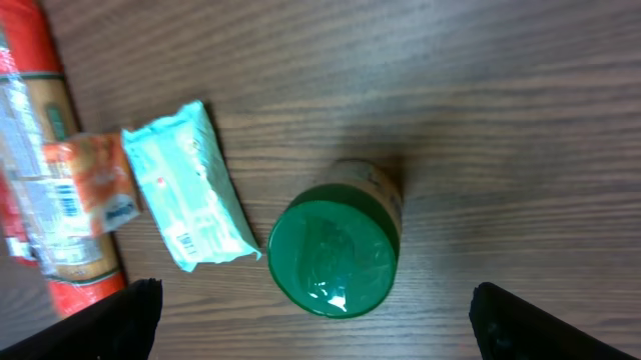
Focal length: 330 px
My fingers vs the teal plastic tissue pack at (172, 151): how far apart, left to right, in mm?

left by 106 mm

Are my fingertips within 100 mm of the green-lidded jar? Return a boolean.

true

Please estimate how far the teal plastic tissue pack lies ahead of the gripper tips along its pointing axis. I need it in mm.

about 149 mm

